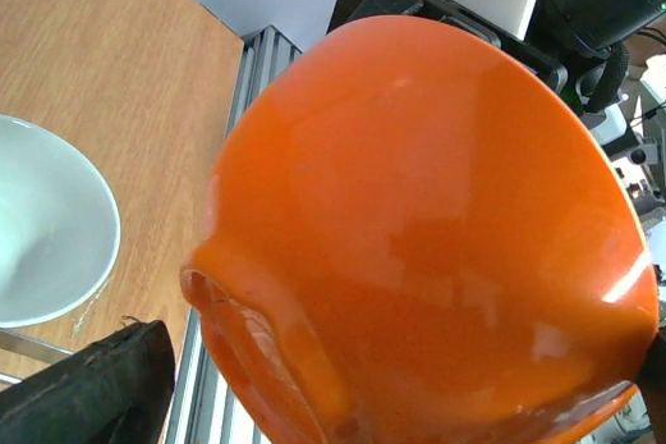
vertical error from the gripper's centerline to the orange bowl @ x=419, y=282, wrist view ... up: 1.9cm
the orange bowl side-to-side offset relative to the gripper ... right: 0.2cm
